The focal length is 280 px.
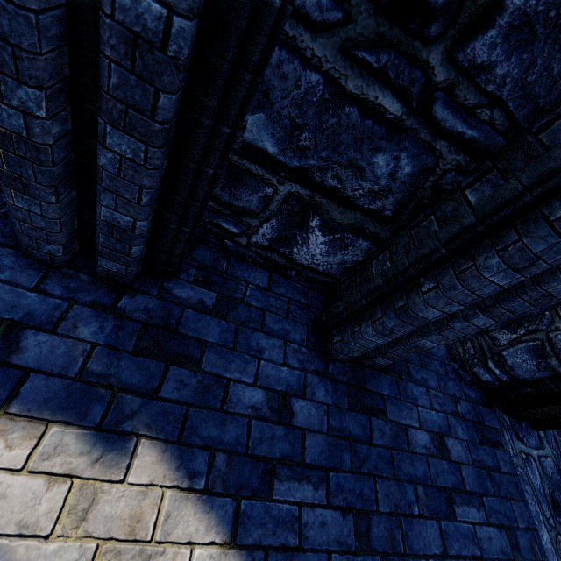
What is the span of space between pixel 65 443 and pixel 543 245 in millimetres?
2186

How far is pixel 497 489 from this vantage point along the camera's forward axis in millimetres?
2357

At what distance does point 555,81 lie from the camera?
123 cm

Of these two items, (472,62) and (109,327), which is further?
(109,327)

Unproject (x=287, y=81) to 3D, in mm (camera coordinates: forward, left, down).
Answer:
(1314, -31, -934)

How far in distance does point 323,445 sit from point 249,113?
6.57 ft

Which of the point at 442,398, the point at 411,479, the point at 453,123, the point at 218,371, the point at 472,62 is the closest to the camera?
the point at 472,62

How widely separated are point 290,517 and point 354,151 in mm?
2015

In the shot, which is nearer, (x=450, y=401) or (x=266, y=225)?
(x=266, y=225)

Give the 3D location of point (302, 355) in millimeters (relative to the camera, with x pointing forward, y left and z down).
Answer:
(2082, -166, 556)

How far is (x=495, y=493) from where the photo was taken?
2.32 metres

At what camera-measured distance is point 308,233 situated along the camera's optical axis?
2047 mm

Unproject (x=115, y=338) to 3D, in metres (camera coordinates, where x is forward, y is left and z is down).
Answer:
(1.53, 0.90, 0.32)

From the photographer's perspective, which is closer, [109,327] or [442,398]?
[109,327]

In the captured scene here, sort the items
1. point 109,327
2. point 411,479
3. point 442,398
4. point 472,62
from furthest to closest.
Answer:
point 442,398 → point 411,479 → point 109,327 → point 472,62

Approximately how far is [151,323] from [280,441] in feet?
3.42

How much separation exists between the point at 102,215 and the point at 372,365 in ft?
6.94

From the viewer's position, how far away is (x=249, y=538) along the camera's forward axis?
1372mm

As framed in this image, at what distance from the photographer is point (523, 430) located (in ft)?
9.76

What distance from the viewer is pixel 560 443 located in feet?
10.5

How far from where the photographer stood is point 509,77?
4.03 feet

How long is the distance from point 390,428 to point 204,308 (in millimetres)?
1662

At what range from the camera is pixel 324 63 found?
4.10ft
